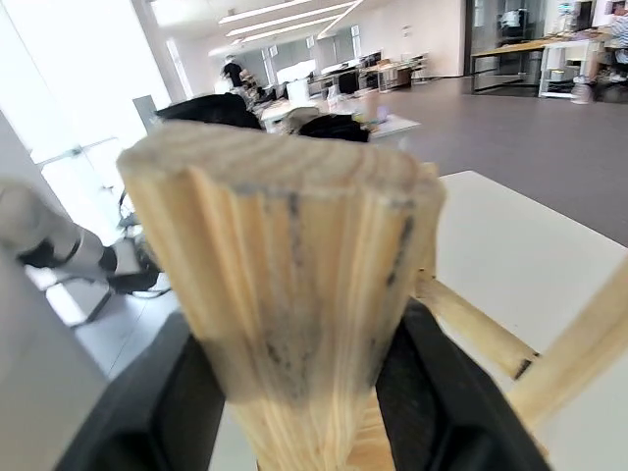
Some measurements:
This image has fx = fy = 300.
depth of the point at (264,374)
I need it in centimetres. Looks like 7.3 cm.
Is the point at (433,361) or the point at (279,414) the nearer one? The point at (433,361), I think.
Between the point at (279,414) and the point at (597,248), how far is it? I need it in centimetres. It comes to 57.1 cm.
